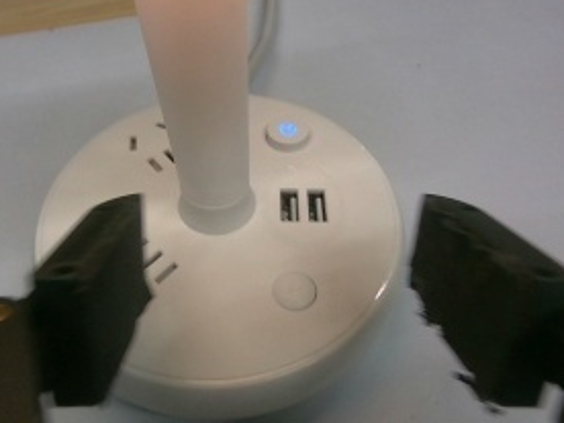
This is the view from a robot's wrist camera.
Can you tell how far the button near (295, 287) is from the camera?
Approximately 12.5 centimetres
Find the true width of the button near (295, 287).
Approximately 1.1 centimetres
